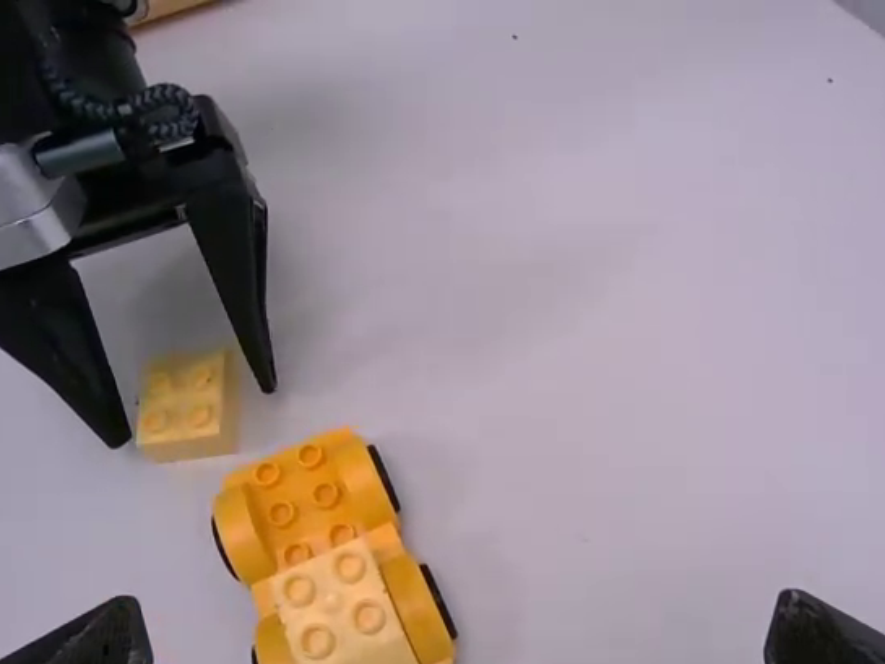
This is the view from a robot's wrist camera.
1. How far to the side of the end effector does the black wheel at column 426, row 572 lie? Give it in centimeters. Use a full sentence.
Relative to the jaws, the side-to-side position of the black wheel at column 426, row 572 is 1.0cm left.
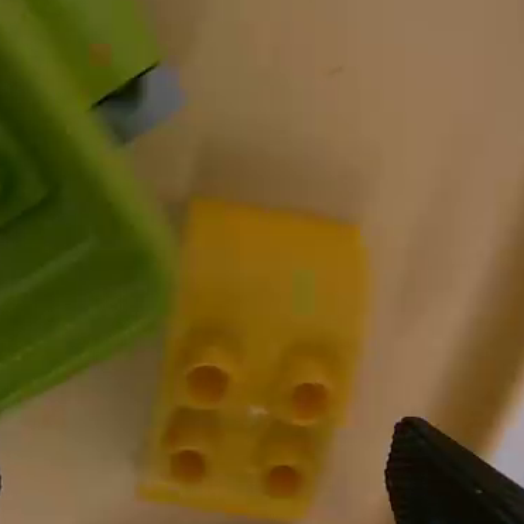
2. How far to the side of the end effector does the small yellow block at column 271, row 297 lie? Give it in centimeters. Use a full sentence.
Relative to the jaws, the side-to-side position of the small yellow block at column 271, row 297 is 1.3cm right.
